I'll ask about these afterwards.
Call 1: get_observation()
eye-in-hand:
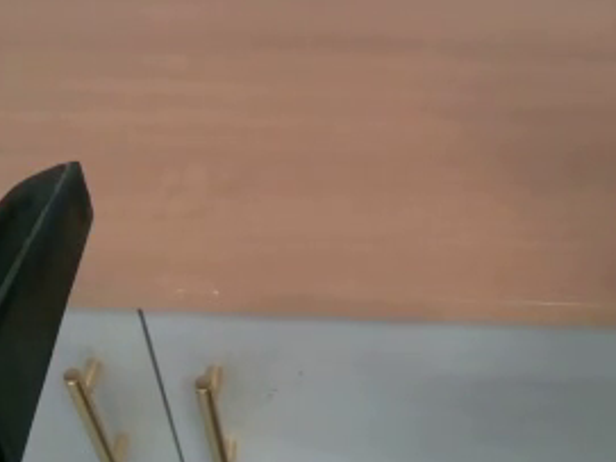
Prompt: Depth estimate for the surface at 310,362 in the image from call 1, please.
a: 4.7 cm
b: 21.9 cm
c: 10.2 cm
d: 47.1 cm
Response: d

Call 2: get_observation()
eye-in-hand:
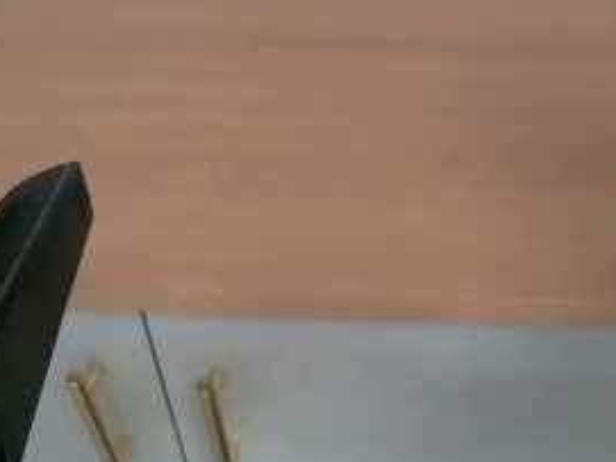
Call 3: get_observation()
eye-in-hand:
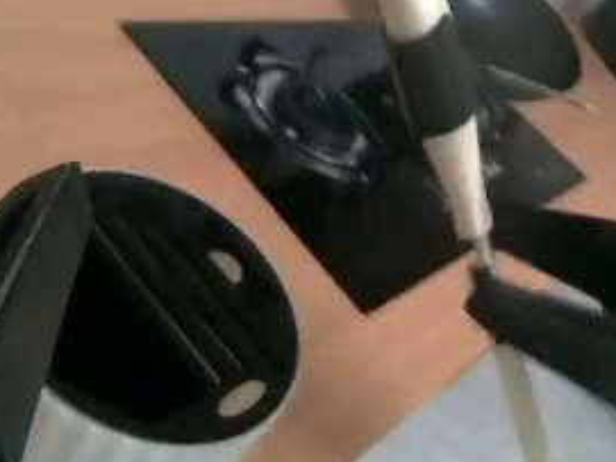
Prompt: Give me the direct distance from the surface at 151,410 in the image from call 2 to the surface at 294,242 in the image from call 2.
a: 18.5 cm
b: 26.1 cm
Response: a

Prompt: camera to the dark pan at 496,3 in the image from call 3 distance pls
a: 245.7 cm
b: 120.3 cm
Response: b

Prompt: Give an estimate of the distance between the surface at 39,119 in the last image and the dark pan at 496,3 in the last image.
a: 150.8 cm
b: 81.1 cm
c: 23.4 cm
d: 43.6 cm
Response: b

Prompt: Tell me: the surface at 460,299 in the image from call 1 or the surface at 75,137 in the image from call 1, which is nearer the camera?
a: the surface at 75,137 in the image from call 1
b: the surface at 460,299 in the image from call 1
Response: b

